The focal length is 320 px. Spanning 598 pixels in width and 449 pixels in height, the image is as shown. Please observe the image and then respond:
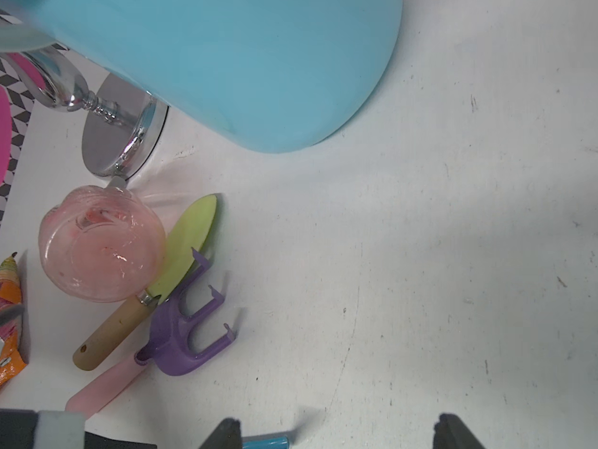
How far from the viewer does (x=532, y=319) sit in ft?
0.473

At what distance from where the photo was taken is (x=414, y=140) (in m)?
0.201

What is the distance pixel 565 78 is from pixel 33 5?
0.237 m

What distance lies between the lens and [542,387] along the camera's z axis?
13.5 cm

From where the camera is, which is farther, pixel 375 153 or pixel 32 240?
pixel 32 240

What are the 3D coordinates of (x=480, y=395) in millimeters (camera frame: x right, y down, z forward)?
(88, 77, 147)

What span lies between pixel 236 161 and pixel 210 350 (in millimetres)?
148

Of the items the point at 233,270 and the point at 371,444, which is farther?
the point at 233,270

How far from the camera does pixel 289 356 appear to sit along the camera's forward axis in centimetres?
20.7

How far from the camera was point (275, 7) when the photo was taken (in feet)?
0.466

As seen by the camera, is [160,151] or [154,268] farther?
[160,151]

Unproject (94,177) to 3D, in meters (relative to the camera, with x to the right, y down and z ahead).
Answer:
(-0.258, -0.054, 0.423)

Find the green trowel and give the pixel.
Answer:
(191, 242)

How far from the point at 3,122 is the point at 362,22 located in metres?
0.283

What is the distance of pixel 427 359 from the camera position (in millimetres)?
163

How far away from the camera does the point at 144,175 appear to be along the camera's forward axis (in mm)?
362

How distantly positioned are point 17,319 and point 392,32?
525 mm

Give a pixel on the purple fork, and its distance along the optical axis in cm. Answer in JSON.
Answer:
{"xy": [183, 336], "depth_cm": 25.8}

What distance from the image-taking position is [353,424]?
0.175m
